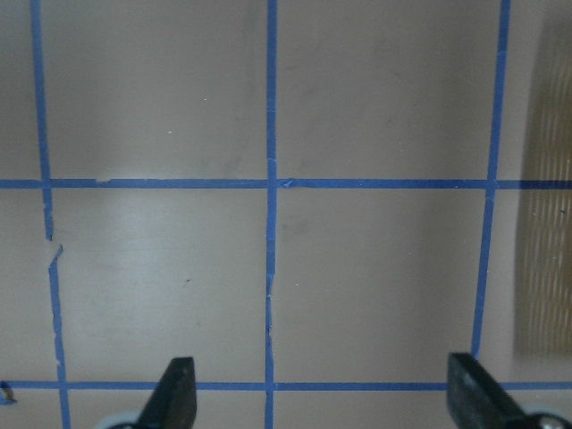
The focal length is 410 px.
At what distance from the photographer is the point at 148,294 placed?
471 millimetres

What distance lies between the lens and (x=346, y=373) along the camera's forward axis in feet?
1.599

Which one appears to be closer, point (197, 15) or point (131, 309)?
point (197, 15)

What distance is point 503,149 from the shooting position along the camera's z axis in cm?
44.4

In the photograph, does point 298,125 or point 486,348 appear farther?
point 486,348

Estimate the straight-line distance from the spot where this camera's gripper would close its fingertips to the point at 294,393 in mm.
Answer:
367

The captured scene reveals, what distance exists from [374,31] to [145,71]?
241 millimetres

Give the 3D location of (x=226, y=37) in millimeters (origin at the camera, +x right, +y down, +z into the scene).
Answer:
(-66, -179, 424)

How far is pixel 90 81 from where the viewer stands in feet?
1.416

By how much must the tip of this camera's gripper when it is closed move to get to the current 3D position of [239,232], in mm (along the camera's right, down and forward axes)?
(-68, -37, 299)

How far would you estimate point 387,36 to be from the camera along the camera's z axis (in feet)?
1.392

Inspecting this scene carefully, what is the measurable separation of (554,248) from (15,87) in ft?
2.007

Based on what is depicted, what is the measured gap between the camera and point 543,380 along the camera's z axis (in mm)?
490

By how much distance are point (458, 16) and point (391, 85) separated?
0.312ft

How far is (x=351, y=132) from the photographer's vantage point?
0.441 m

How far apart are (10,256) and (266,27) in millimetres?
380

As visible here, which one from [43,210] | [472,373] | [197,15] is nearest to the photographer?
[472,373]

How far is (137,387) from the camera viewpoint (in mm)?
490

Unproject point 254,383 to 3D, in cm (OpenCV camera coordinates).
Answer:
(-4.4, 20.4, 48.9)

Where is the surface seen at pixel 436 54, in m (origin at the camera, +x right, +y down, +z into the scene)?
(0.151, -0.163, 0.427)

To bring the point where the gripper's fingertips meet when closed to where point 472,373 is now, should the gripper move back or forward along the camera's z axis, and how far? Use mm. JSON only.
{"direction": "back", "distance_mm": 31}

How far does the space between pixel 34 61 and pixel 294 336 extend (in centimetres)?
40.9

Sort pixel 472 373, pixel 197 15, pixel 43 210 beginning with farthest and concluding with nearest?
pixel 43 210, pixel 197 15, pixel 472 373

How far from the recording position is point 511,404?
0.366ft

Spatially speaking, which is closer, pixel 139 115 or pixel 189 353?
pixel 139 115

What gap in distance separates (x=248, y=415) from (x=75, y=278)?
25.8cm

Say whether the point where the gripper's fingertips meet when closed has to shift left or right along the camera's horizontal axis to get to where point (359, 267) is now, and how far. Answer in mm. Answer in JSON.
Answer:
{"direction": "right", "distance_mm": 66}
